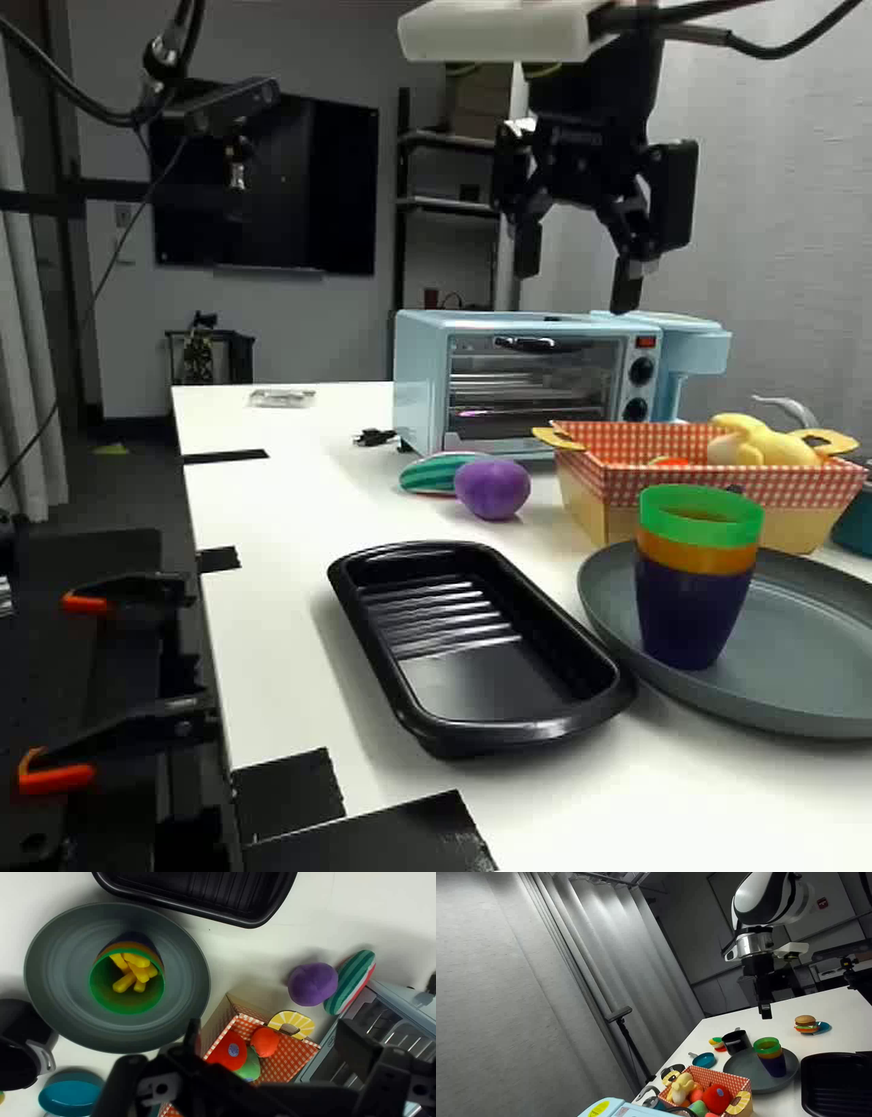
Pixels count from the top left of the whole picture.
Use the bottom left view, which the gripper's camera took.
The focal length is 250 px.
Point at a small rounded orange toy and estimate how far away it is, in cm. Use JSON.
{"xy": [264, 1042], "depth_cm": 46.3}
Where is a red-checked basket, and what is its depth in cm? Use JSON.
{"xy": [290, 1057], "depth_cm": 45.6}
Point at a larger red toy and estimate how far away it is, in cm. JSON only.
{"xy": [228, 1050], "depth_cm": 41.9}
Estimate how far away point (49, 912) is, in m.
0.322
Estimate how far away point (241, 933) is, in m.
0.390
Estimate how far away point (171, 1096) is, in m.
0.117
